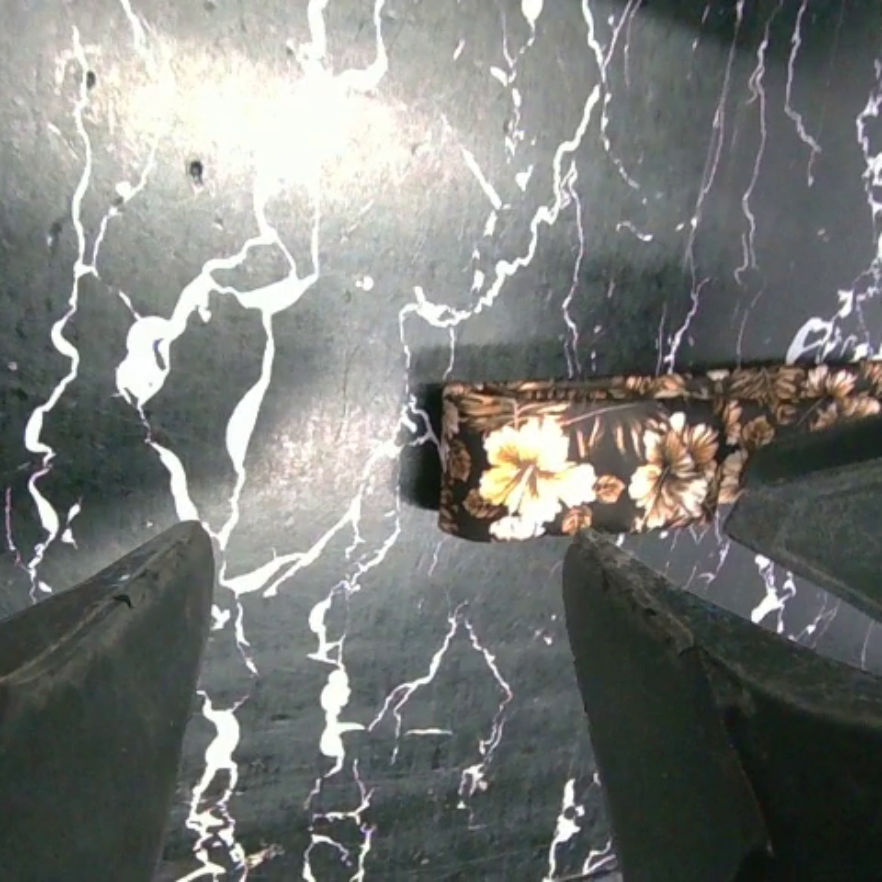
Is it a move to the right to line the TCP up with the fabric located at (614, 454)? Write 1 for yes and 0 for no. -> 1
What's the range from the camera to the fabric? -> 21 centimeters.
